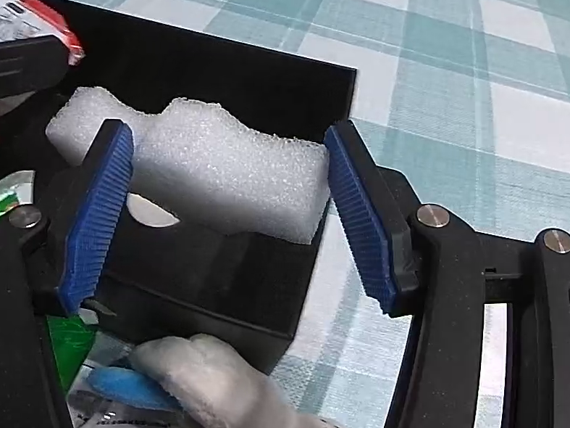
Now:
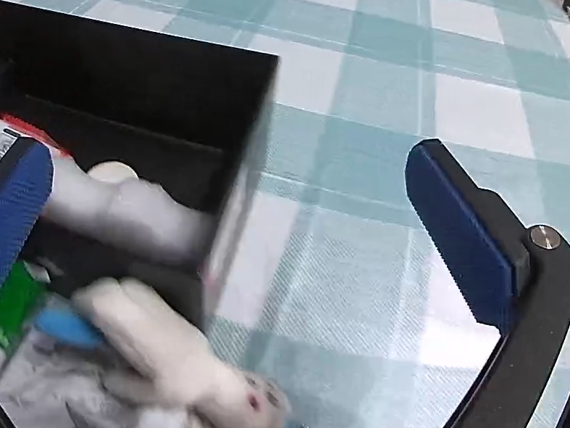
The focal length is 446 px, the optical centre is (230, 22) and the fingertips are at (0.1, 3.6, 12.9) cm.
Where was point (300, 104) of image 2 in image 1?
[360, 114]
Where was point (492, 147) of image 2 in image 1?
[546, 163]
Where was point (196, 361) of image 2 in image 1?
[277, 420]
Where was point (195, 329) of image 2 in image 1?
[274, 383]
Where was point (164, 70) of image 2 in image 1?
[224, 79]
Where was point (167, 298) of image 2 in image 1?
[246, 356]
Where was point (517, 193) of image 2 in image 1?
out of view
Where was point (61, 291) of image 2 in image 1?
[112, 332]
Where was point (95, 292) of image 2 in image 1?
[160, 350]
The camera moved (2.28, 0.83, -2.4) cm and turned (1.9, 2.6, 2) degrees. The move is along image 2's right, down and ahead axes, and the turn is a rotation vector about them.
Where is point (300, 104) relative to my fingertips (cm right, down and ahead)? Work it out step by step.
Same point in image 1: (360, 114)
Lens distortion: too large to triangulate
Depth by eye ≈ 29.1 cm
Right of the camera ≈ 4.7 cm
Down from the camera ≈ 5.5 cm
Offset = (right, down, depth) − fingertips = (4.7, 5.5, 29.1) − (0.1, 3.6, 12.9) = (4.6, 1.9, 16.2) cm
Between the fingers? no
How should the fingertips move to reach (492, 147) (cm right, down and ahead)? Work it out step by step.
Same point in image 1: (546, 163)
Lens distortion: too large to triangulate
Depth by eye ≈ 25.2 cm
Right of the camera ≈ 17.5 cm
Down from the camera ≈ 8.4 cm
Offset = (right, down, depth) − fingertips = (17.5, 8.4, 25.2) − (0.1, 3.6, 12.9) = (17.4, 4.8, 12.3) cm
Between the fingers? no
